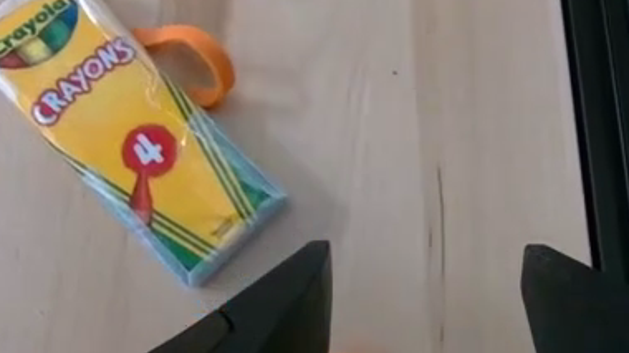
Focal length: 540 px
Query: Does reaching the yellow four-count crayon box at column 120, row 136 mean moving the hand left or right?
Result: Left
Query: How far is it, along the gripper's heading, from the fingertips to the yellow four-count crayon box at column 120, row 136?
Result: Roughly 5 centimetres
